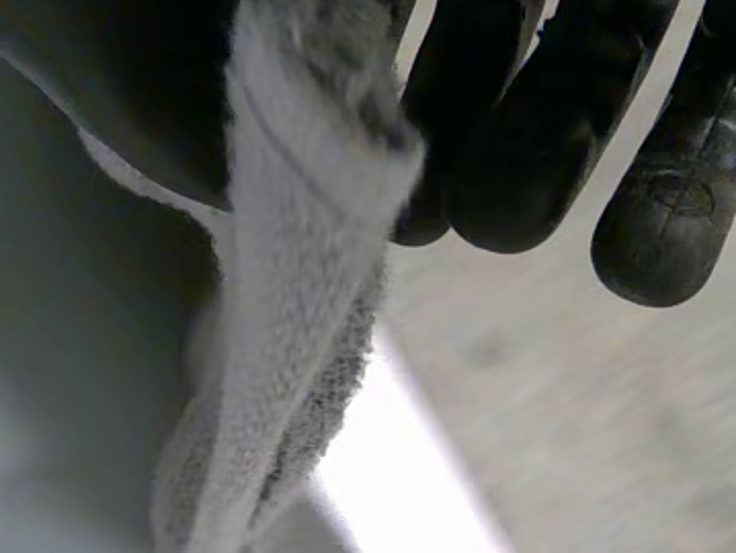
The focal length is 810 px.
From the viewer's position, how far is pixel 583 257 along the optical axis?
60.8 centimetres

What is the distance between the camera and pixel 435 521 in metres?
0.549

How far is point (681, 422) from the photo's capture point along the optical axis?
0.573 meters

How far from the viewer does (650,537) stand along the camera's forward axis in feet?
1.896

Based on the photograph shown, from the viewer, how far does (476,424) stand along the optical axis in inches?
24.96

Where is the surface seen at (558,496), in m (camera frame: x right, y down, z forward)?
(0.146, 0.168, 0.605)

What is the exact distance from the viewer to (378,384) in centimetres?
61.0

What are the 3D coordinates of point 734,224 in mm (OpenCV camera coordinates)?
(262, -37, 566)

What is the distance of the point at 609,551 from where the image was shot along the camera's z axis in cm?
58.9

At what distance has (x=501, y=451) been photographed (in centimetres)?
62.5

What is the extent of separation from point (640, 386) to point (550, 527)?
129 mm

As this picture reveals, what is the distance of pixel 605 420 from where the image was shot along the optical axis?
0.595 m

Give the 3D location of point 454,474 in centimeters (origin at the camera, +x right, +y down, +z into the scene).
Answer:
(6.8, 15.5, 62.6)
